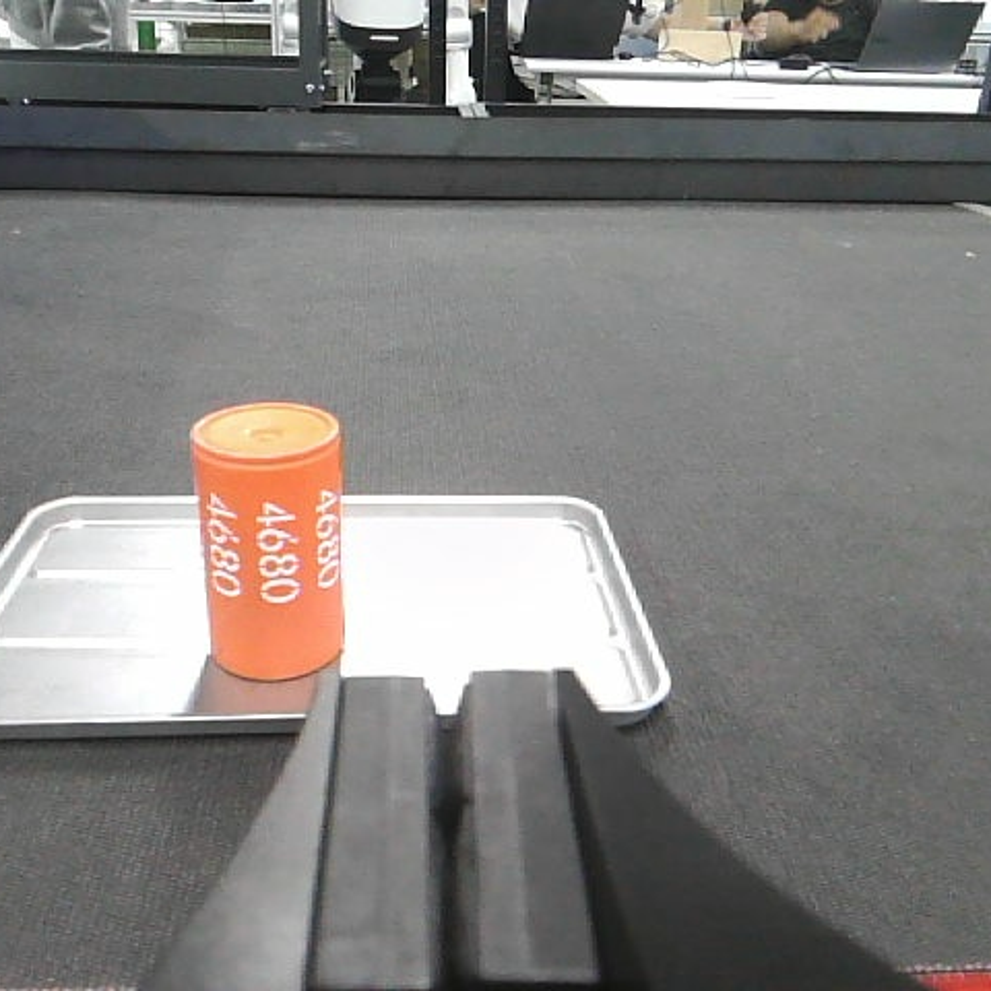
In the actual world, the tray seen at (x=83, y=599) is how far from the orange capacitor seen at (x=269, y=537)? 10.3 cm
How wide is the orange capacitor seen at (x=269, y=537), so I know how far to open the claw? 4.2 cm
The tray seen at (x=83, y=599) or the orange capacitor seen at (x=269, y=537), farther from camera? the tray
